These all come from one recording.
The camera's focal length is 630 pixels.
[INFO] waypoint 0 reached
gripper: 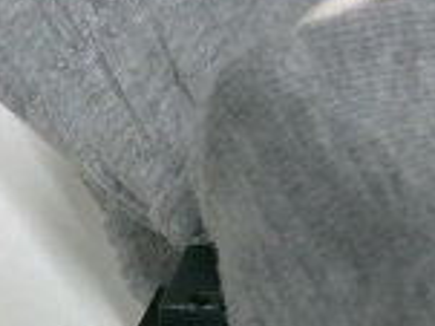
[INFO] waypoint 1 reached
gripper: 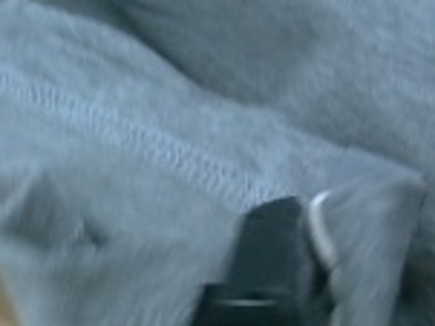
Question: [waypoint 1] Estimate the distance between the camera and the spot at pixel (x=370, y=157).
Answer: About 4.7 inches

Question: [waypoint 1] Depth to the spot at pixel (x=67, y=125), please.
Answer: About 5.8 inches

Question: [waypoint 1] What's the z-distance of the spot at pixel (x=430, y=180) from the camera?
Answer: About 4.4 inches

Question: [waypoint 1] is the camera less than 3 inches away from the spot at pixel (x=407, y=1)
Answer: No

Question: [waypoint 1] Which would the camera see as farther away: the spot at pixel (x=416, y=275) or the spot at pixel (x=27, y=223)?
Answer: The spot at pixel (x=27, y=223)

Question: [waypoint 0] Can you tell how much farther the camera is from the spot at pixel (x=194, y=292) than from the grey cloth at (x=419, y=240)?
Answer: About 1.2 inches

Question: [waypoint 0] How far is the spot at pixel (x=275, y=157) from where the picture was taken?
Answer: About 2.8 inches

